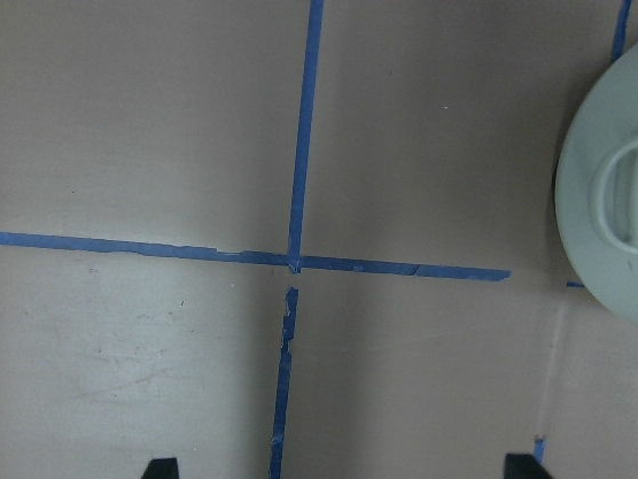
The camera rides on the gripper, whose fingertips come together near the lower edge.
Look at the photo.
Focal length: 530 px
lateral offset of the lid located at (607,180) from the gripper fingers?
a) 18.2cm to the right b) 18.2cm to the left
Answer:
a
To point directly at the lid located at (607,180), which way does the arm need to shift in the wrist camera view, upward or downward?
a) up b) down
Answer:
a
